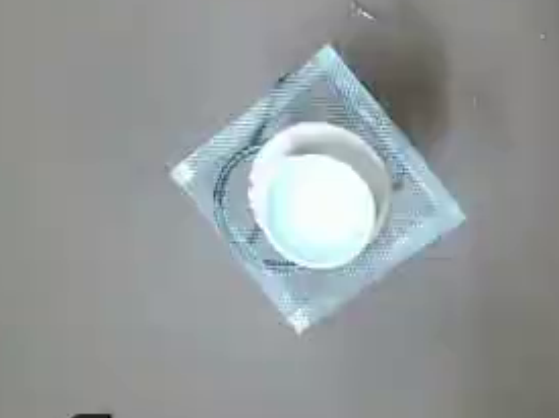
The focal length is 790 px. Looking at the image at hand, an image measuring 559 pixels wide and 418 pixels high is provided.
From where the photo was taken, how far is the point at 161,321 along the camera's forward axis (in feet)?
2.174

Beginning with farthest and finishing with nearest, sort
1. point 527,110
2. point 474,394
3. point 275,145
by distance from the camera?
point 474,394 > point 527,110 > point 275,145

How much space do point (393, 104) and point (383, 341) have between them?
0.622ft

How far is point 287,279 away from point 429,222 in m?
0.095

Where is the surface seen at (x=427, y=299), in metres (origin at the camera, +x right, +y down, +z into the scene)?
(0.116, 0.070, 0.606)

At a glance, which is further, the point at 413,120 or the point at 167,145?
the point at 167,145

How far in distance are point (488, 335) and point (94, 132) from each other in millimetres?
343

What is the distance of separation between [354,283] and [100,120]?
0.260 meters

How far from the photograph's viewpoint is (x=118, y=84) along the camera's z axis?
0.616 meters

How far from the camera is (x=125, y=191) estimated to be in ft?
2.096

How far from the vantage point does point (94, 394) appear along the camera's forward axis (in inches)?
27.35

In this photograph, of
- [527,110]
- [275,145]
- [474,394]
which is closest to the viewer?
[275,145]

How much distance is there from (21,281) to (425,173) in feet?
1.252

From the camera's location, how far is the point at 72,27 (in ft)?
2.008

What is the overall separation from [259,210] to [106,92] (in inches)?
8.86

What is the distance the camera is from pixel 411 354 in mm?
622

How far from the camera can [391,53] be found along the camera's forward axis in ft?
1.842

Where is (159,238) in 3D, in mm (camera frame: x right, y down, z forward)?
(-92, 22, 643)

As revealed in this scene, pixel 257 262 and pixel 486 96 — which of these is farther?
pixel 486 96

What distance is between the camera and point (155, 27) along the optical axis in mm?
597

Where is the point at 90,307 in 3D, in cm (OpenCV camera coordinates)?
(-15.0, 7.9, 67.4)

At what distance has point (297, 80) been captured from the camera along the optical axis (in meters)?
0.452

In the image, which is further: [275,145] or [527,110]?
[527,110]
